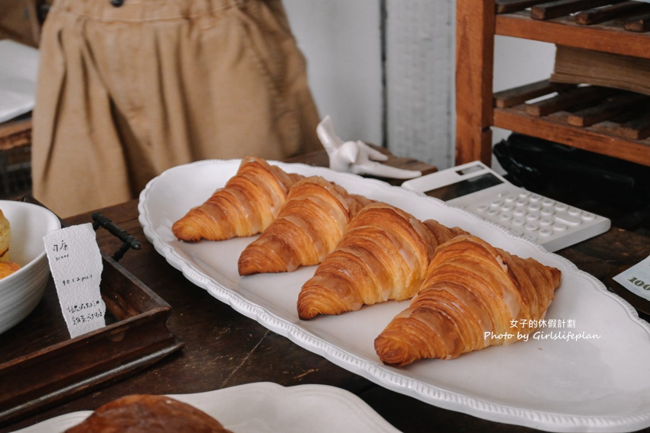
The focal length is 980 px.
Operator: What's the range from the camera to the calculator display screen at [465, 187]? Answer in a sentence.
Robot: I'd estimate 93.6 centimeters.
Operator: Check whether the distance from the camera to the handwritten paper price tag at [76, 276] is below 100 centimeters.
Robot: yes
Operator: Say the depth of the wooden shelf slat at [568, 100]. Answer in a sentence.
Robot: Its depth is about 96.8 centimeters.
